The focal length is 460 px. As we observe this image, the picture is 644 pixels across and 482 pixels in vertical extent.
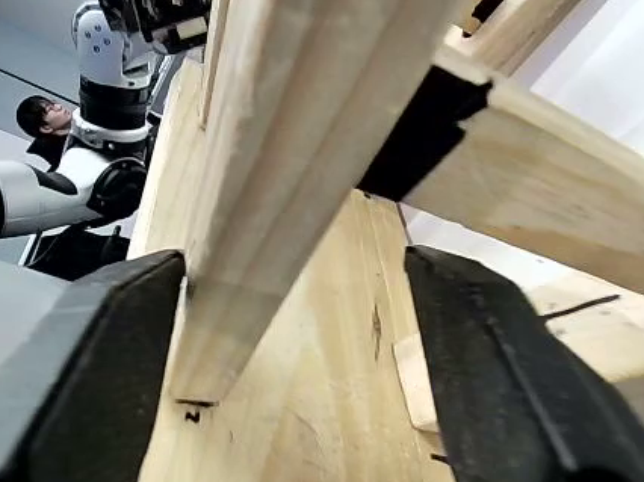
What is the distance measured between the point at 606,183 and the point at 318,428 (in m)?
0.099

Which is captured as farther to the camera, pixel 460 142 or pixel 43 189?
pixel 43 189

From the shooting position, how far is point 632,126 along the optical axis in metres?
0.191

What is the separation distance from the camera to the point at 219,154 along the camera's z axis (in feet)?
0.214

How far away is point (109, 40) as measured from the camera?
37.3cm

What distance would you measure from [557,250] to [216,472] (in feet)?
0.314

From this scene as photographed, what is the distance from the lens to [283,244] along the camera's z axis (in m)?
0.075

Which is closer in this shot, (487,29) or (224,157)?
(224,157)

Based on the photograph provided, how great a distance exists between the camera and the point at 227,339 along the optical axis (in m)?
0.098

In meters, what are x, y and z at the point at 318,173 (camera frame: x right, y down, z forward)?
(-0.001, -0.010, 0.064)

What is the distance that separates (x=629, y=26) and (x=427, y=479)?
20.3cm

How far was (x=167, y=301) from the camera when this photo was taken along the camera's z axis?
84 millimetres

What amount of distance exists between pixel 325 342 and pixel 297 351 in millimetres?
13

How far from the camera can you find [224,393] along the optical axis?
0.393 ft

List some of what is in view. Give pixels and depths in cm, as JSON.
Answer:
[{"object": "leg", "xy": [342, 32], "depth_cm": 5.2}]

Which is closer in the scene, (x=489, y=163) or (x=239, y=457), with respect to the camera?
(x=489, y=163)

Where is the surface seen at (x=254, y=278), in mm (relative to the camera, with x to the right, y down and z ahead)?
(-12, 7, 82)

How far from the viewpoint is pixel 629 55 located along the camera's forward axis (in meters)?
0.202
